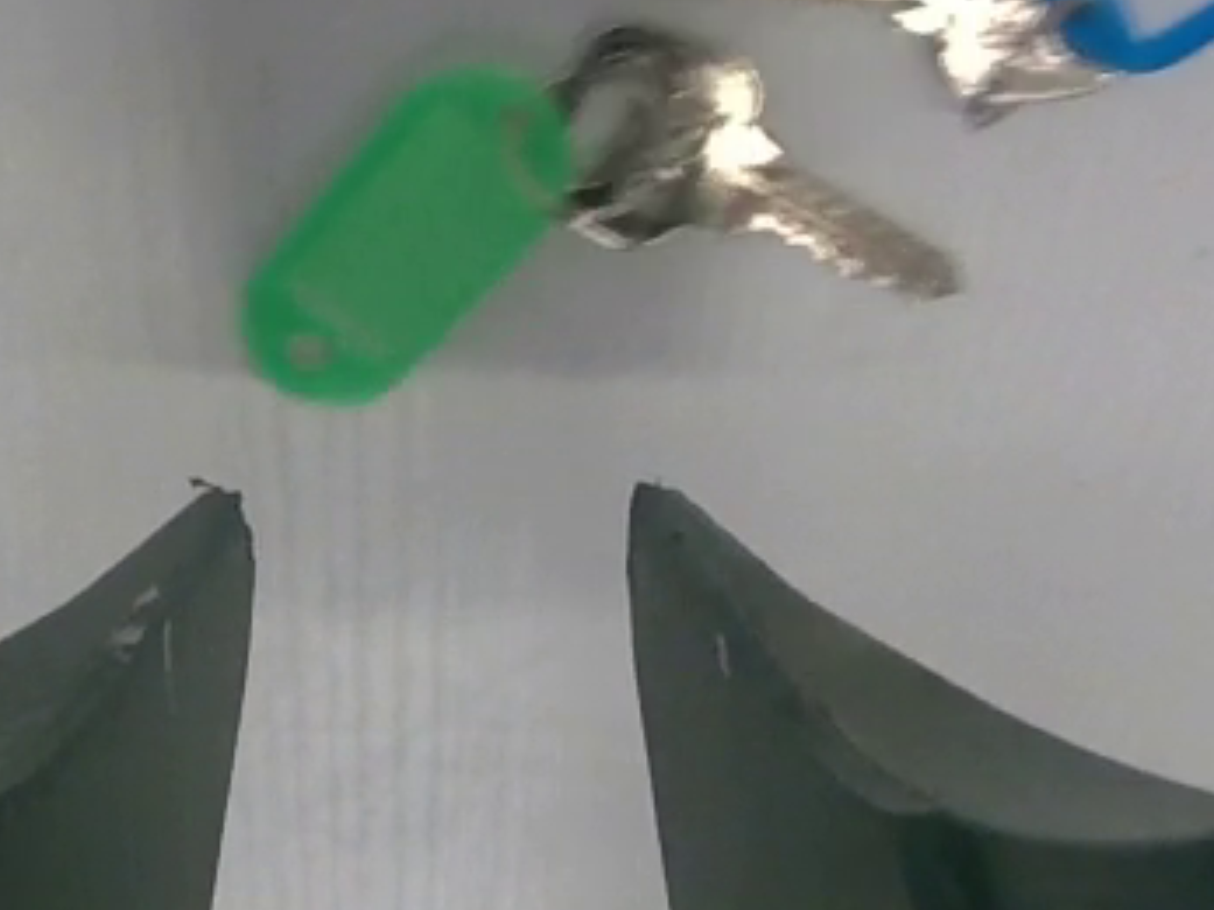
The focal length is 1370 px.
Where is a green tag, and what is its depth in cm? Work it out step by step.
Position in the image: (456, 187)
Edge pixels: (283, 387), (543, 84)
Size in pixels = sqrt((543 - 283)**2 + (387 - 84)**2) = 399 px
True size ~ 4.8 cm
Distance = focal length * true size / size in pixels = 1370 * 4.8 / 399 = 16.5 cm
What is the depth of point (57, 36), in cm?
15.5
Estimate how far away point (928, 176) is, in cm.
16.0
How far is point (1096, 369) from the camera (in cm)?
17.1
